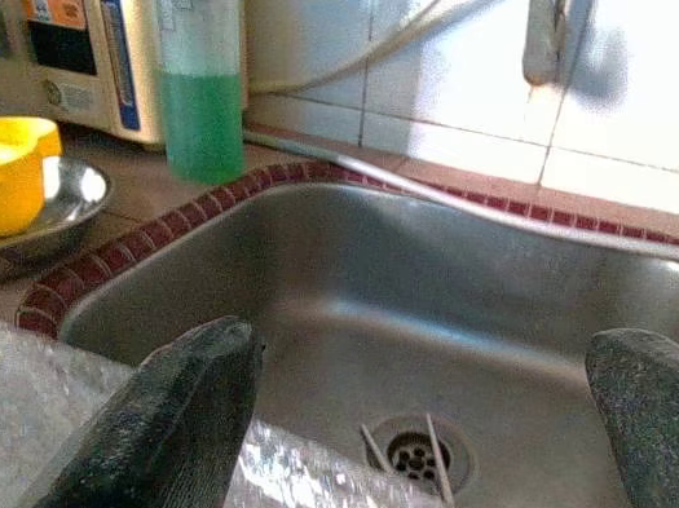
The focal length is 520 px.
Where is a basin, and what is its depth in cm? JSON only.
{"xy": [400, 309], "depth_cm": 51.8}
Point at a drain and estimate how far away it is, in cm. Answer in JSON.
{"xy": [402, 440], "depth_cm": 42.6}
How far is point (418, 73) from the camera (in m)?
0.497
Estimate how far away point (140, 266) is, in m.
0.326
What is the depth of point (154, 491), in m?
0.061
